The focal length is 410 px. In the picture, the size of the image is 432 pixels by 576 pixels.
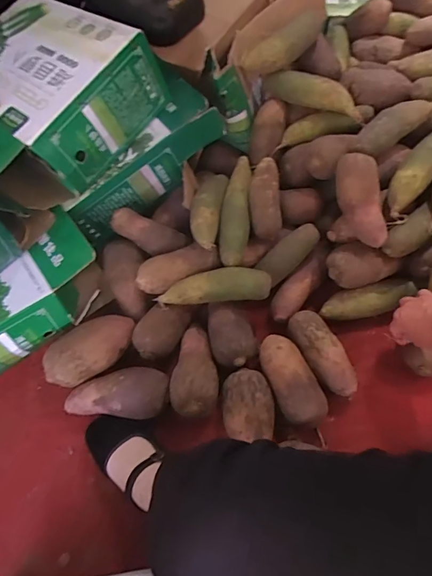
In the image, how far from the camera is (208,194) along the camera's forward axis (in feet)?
2.512

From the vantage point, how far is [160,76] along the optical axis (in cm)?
73.5

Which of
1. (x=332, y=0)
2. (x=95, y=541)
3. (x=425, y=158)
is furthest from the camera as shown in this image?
(x=332, y=0)

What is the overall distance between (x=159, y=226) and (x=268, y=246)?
0.212m

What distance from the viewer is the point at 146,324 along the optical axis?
2.288 feet

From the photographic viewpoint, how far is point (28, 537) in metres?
0.596

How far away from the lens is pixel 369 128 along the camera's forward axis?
721 millimetres

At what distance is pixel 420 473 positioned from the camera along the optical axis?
0.328 metres

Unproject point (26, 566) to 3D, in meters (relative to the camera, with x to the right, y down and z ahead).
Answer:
(-0.268, 0.394, 0.577)

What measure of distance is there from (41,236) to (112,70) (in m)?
0.298

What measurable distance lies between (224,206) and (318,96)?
27.7 cm

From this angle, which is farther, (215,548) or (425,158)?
(425,158)

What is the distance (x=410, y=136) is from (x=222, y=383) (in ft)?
1.869

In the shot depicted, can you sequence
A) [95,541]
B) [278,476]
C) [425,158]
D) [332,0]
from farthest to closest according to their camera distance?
1. [332,0]
2. [425,158]
3. [95,541]
4. [278,476]

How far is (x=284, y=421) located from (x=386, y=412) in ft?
0.575

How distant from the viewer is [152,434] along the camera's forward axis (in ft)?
2.102

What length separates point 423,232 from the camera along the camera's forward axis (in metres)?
0.688

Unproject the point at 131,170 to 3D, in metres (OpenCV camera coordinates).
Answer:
(-0.155, -0.214, 0.746)

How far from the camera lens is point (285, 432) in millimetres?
657

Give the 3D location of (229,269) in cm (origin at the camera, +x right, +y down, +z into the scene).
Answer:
(2.3, -3.2, 69.6)

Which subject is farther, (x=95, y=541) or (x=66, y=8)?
(x=66, y=8)

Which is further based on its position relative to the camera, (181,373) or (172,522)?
(181,373)

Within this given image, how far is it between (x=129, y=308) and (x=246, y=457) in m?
0.511
